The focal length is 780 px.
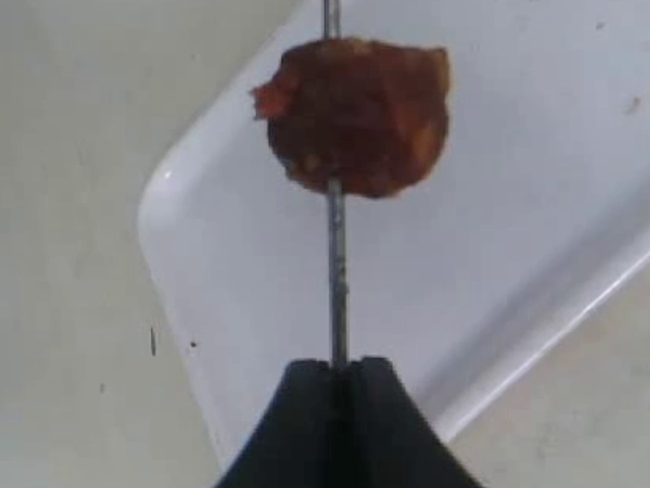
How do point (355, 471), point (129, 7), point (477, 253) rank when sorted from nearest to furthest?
point (355, 471), point (477, 253), point (129, 7)

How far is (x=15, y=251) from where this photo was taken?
1.421ft

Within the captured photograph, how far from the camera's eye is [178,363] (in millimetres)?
314

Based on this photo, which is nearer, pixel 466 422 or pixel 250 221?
pixel 466 422

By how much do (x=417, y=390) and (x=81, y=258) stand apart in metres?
0.213

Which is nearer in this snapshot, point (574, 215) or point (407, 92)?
point (407, 92)

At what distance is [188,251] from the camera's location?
0.334 metres

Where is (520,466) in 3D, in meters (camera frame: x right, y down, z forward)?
(0.052, 0.059, 0.213)

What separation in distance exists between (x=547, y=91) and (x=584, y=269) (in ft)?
0.208

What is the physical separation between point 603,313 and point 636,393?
0.074 feet

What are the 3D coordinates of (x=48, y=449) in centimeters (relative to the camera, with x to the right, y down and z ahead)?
(-12.0, 8.8, 34.7)

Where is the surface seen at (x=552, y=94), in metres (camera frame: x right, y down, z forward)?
(0.072, -0.047, 0.246)

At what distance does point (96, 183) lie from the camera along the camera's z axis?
40.7 cm

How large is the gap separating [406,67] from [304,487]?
0.175ft

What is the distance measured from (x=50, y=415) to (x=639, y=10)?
28.9cm

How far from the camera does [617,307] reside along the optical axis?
0.211m

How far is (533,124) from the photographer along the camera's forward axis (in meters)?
0.247

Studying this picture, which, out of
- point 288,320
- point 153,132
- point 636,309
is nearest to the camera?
point 636,309

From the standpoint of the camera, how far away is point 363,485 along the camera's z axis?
3.53 inches

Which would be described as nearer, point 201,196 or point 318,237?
point 318,237

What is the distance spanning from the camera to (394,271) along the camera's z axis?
0.260 metres

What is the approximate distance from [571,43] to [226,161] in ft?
0.512

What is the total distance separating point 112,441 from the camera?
0.323 metres
